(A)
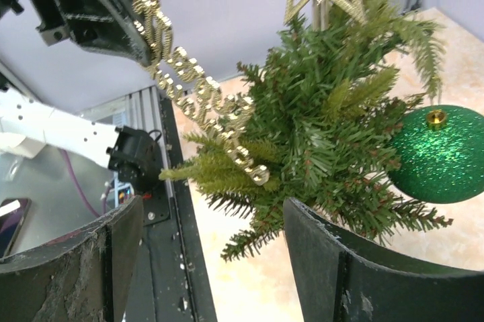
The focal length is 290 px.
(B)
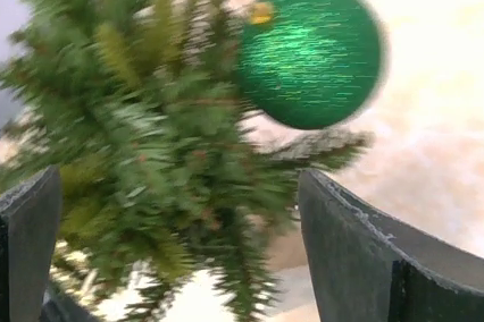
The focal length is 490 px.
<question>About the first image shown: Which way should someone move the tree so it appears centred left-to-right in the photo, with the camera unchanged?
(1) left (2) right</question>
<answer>1</answer>
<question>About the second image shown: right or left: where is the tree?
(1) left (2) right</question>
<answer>1</answer>
